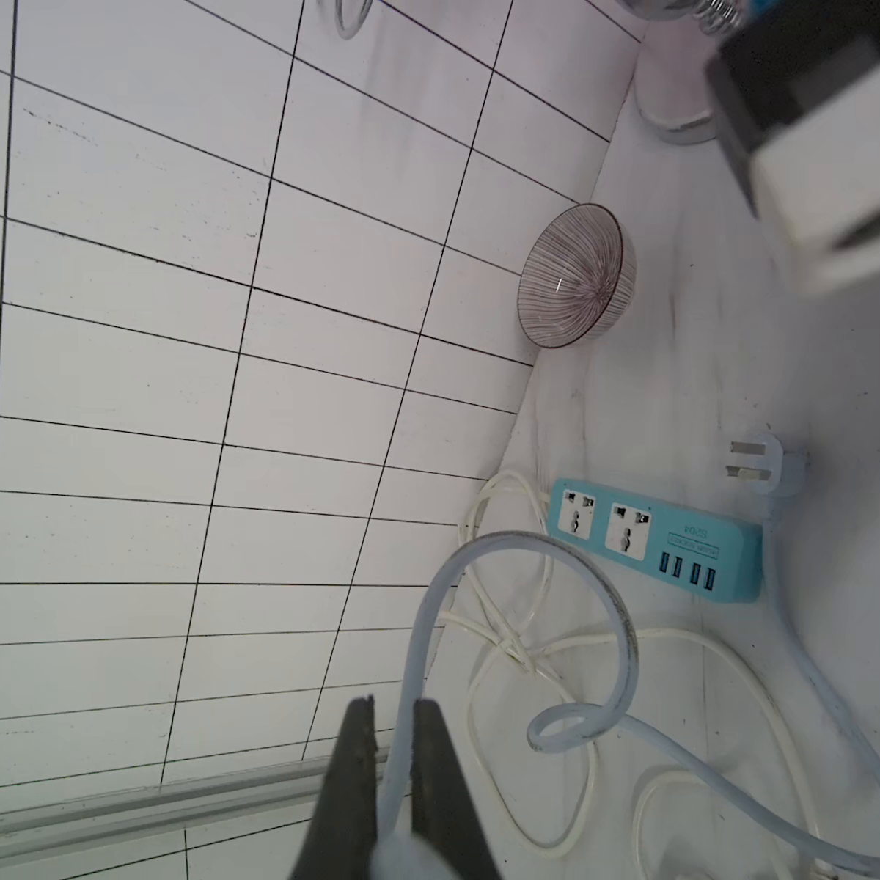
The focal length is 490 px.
(1) How much is the width of the turquoise strip?
[A] 4.7 cm [B] 9.4 cm
Solution: A
